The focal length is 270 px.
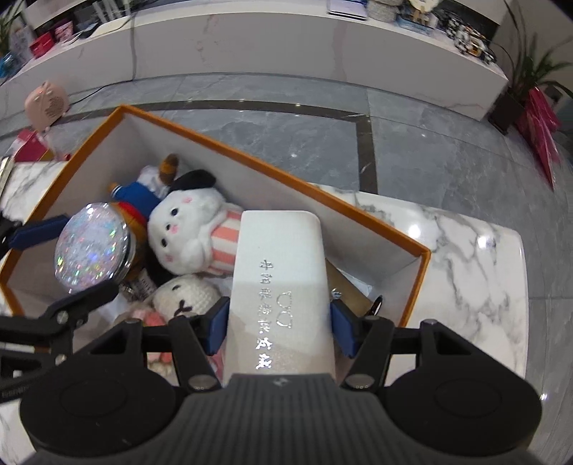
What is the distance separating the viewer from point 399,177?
79.2cm

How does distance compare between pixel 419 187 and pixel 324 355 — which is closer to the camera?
pixel 324 355

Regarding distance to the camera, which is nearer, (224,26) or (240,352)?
(240,352)

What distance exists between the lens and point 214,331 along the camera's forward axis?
106mm

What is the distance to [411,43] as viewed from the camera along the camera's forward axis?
2.326ft

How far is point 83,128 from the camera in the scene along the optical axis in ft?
2.87

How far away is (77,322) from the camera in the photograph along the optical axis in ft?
0.38

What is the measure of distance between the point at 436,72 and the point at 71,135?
1600 millimetres

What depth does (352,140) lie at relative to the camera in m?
0.84

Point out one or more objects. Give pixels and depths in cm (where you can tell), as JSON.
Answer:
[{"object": "pink striped outfit", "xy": [225, 241], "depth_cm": 20.9}, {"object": "orange-rimmed box", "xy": [423, 250], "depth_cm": 15.7}, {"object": "pink heater", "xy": [47, 104]}, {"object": "round glittery compact mirror", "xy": [91, 247]}, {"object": "white glasses case", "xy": [283, 265]}, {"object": "cream crocheted toy", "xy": [186, 293], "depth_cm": 20.5}]

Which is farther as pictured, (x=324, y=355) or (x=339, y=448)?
(x=324, y=355)

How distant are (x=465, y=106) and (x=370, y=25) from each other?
1.905ft

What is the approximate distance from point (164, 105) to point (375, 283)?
1048 mm

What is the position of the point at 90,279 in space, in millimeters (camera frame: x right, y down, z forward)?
(-126, 25, 142)

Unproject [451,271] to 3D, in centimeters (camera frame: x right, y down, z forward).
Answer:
(19.7, 3.5, 26.8)

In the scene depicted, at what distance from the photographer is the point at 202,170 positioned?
22.2 cm

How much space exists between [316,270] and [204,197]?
12.1cm

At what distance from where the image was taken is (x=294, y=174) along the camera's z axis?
2.564ft
